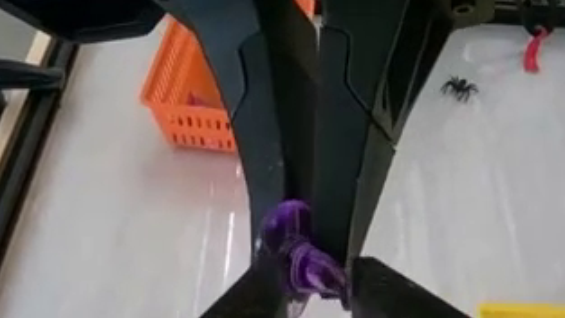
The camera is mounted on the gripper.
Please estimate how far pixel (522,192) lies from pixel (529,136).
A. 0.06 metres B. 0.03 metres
A. 0.06 metres

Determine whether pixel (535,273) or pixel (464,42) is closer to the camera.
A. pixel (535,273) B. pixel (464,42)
A. pixel (535,273)

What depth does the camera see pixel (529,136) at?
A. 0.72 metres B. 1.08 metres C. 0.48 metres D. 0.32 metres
C. 0.48 metres

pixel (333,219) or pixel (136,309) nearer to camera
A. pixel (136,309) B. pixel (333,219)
B. pixel (333,219)

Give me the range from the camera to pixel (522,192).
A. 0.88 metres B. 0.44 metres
B. 0.44 metres

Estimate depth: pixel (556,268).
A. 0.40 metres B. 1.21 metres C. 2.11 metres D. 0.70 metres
A. 0.40 metres

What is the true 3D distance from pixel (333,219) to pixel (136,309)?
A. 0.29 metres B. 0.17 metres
A. 0.29 metres

